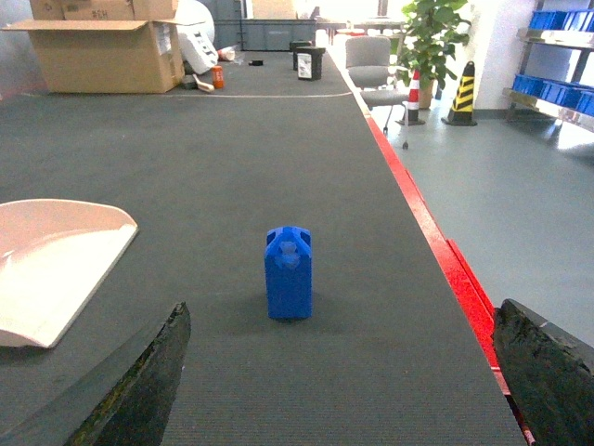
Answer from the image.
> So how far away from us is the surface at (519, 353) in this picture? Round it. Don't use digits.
Nine centimetres.
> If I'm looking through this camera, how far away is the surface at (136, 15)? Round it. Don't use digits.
One hundred thirty-four centimetres.
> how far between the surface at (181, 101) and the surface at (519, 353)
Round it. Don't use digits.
One hundred forty-two centimetres.
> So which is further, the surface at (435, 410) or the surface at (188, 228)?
The surface at (188, 228).
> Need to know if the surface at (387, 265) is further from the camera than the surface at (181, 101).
No.
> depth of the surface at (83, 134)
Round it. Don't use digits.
One hundred centimetres.
